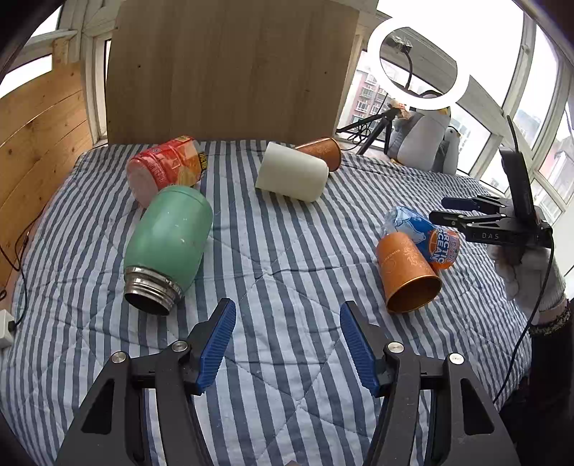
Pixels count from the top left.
Depth comparison of the spot at pixel (207, 152) and the spot at pixel (254, 275): the farther is the spot at pixel (207, 152).
Of the spot at pixel (391, 371) and the spot at pixel (403, 279), the lower depth value goes to the spot at pixel (391, 371).
Between the spot at pixel (465, 289) and the spot at pixel (151, 186), the object deeper in the scene is the spot at pixel (465, 289).
In camera coordinates, the spot at pixel (294, 324) has a depth of 8.2 inches.
